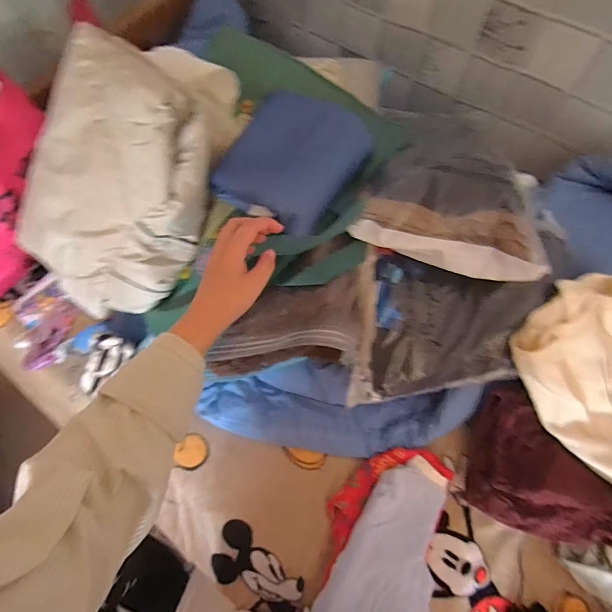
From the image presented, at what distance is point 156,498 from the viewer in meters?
0.334

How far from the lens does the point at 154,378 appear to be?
356 millimetres

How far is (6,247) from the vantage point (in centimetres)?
65.9

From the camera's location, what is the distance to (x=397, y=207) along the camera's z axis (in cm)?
49.1

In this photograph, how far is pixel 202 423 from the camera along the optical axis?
669 mm

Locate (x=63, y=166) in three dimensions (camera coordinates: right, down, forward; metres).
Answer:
(-0.306, -0.176, 0.492)

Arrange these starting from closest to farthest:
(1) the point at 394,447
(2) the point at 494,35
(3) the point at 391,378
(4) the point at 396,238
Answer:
(4) the point at 396,238 < (3) the point at 391,378 < (1) the point at 394,447 < (2) the point at 494,35

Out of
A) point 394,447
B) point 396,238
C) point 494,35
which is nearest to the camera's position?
point 396,238

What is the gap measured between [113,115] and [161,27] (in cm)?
68.2

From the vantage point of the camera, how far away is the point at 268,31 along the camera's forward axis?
3.210ft

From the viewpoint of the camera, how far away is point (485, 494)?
1.891 ft

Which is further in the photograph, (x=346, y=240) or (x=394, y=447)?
(x=394, y=447)

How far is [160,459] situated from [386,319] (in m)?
0.338

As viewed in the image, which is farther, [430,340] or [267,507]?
[267,507]

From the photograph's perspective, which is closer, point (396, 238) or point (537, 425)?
point (396, 238)

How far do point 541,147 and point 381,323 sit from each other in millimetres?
574

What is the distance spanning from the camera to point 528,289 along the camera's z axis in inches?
21.69

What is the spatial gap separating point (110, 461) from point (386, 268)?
409mm

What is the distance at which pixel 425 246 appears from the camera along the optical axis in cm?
50.9

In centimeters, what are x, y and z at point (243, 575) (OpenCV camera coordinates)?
(-10.1, 43.4, 62.9)

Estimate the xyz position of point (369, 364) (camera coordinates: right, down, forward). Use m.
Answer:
(0.092, 0.085, 0.570)

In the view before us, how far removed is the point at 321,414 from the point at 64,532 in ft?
1.445

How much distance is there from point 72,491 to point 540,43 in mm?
918
